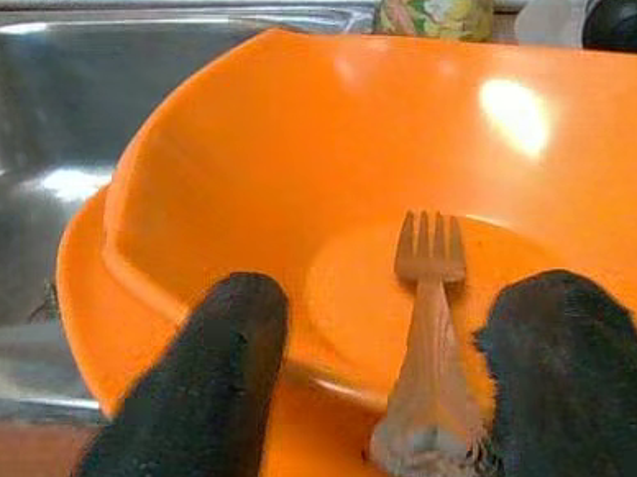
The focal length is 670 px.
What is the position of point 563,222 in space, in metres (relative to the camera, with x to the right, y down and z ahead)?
(0.088, -0.006, 0.235)

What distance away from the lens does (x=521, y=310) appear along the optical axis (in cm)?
9.0

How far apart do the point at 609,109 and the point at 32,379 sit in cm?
21.8

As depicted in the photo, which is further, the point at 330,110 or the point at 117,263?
the point at 330,110

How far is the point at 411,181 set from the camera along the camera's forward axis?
0.838ft

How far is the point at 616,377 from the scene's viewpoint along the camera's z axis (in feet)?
0.23

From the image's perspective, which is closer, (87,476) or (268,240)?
(87,476)

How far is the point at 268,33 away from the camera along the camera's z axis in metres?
0.25

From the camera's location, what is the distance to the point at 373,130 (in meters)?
0.26

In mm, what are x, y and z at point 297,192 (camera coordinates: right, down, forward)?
(-7, -16, 237)

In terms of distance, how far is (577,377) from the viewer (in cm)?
7.3

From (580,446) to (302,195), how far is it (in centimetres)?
17.8

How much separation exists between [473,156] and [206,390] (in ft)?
0.66

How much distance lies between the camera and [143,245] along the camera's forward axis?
0.511 feet

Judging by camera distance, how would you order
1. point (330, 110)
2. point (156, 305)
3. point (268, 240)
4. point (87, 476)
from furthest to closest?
point (330, 110) → point (268, 240) → point (156, 305) → point (87, 476)

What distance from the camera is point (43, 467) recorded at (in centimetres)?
18.3

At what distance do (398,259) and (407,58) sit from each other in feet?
0.29
